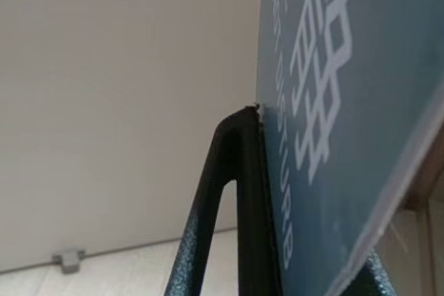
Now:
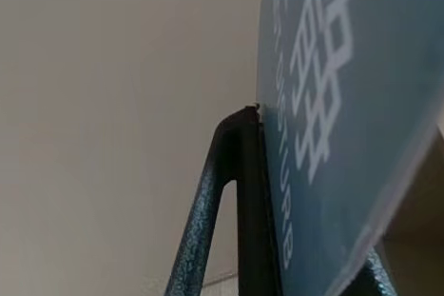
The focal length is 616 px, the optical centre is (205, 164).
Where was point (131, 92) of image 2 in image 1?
[229, 32]
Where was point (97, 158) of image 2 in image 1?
[190, 90]
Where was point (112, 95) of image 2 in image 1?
[211, 33]
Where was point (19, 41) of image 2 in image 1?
out of view
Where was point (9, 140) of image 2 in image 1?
[113, 65]
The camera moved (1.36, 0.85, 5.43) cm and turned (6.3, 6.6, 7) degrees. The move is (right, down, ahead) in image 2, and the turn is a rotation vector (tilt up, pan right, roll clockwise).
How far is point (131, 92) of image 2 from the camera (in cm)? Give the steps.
In image 1: (229, 32)
Lens distortion: small
With the camera's turn undone = (229, 32) rotated by (-6.3, -6.6, -7) degrees = (146, 103)
Shift in x = 146 - 131 = 15 px
Pixels from centre = 146 - 205 = -59 px
Depth = (focal length * move right - pixels from centre * move ahead) / shift = (616 * 1.36 - (-59) * 5.43) / 15 = (837.76 - (-320.37)) / 15 = 1158.13 / 15 = 77.2 cm
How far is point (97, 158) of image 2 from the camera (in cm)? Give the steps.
In image 1: (190, 90)
Lens distortion: small
With the camera's turn undone = (190, 90) rotated by (-6.3, -6.6, -7) degrees = (114, 164)
Shift in x = 114 - 97 = 17 px
Pixels from centre = 114 - 205 = -91 px
Depth = (focal length * move right - pixels from centre * move ahead) / shift = (616 * 1.36 - (-91) * 5.43) / 17 = (837.76 - (-494.13)) / 17 = 1331.89 / 17 = 78.3 cm
